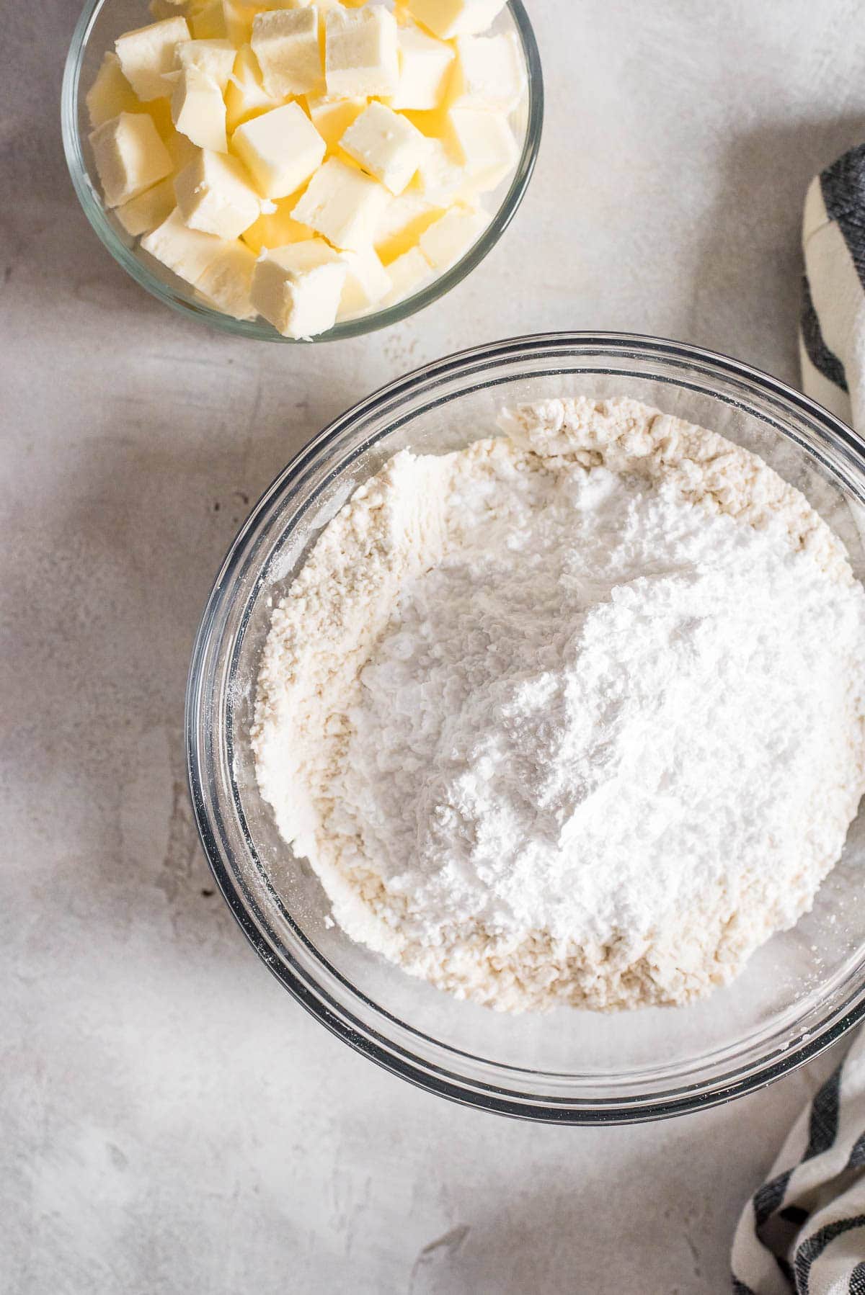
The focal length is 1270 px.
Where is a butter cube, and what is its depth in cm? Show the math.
Location: (342, 204)
Edges: (310, 180), (375, 228)
Apparent size = sqrt((375 - 310)^2 + (228 - 180)^2) = 81 px
Actual size: about 2.0 cm
Depth = focal length * actual size / apparent size = 1270 * 2.0 / 81 = 31.4 cm
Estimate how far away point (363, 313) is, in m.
0.34
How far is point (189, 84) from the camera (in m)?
0.31
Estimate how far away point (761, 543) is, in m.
0.32
